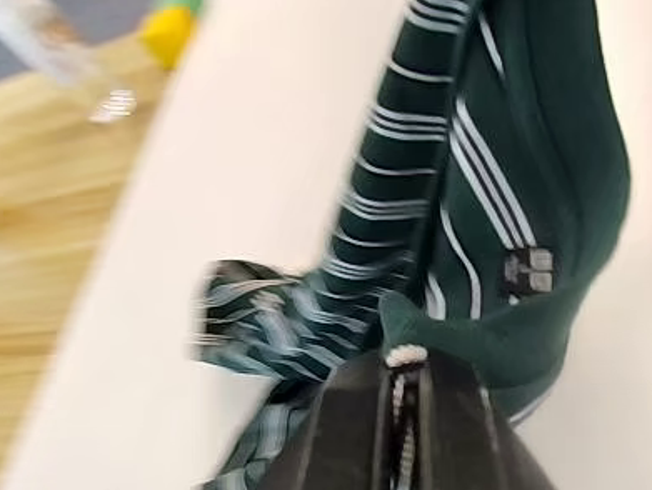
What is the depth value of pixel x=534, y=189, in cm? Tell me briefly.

The camera sees pixel x=534, y=189 at a depth of 11.5 cm.

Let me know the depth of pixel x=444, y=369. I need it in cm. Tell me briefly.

The z-distance from the camera to pixel x=444, y=369 is 7.7 cm.

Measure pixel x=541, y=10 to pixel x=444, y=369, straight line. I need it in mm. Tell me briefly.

Pixel x=541, y=10 and pixel x=444, y=369 sit about 78 mm from each other.

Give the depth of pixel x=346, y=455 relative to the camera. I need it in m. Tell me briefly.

The estimated depth of pixel x=346, y=455 from the camera is 0.061 m.

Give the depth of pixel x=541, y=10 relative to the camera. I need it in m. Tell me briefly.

The camera is separated from pixel x=541, y=10 by 0.106 m.

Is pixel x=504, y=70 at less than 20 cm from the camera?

Yes.

